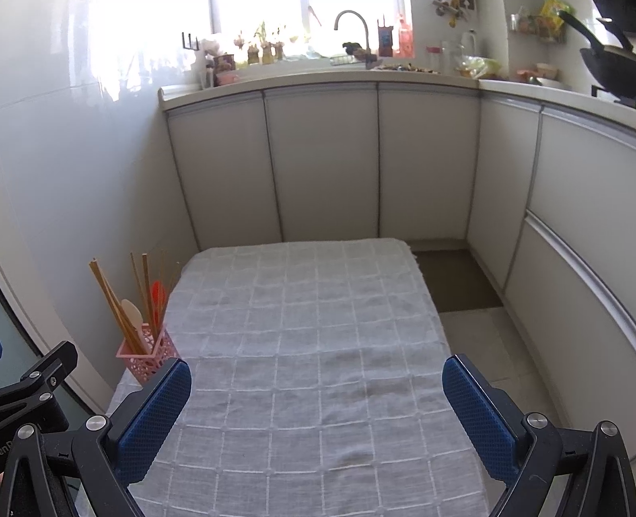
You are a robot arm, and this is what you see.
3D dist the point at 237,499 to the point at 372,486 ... 17.6 centimetres.
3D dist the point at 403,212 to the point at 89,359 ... 123.7 centimetres.
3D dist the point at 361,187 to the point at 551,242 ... 74.4 centimetres.
